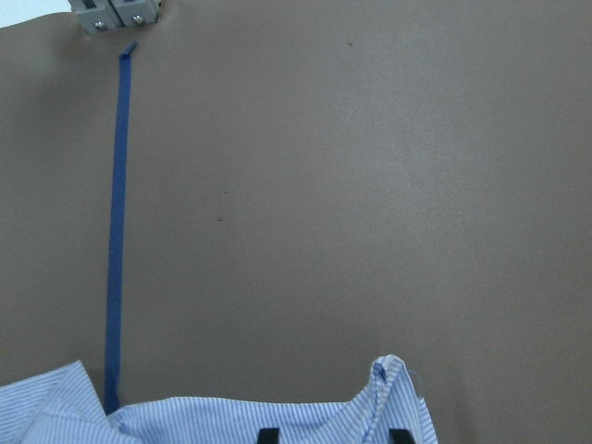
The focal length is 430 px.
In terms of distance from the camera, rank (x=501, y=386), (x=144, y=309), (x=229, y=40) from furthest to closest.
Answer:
1. (x=229, y=40)
2. (x=144, y=309)
3. (x=501, y=386)

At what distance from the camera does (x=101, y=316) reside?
0.922 feet

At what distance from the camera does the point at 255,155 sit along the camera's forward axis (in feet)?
1.026

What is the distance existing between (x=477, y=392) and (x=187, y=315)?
180mm

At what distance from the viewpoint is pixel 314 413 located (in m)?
0.244

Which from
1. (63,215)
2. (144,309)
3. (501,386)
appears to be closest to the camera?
(501,386)

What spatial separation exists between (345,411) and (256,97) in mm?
230

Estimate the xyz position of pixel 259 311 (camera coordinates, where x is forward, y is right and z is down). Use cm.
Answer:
(27.2, -2.4, 5.8)

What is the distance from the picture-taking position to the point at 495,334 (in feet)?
0.831

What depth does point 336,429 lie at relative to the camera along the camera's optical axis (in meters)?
0.221

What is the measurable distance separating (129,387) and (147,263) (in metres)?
0.079

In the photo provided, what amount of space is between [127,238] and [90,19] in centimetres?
19.4

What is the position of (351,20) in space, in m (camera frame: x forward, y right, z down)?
(0.349, 0.045, -0.163)

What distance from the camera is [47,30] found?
377 mm

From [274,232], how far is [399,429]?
0.140 metres

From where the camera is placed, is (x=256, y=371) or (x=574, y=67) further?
(x=574, y=67)

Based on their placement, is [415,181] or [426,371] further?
[415,181]

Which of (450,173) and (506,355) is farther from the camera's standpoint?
(450,173)

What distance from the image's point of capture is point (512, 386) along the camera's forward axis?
24.3cm

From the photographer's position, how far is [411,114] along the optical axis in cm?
31.3

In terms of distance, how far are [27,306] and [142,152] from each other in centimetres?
13.3

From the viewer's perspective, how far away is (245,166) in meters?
0.311

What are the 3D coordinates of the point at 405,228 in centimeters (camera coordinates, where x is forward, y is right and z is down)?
(28.2, 7.2, 0.5)
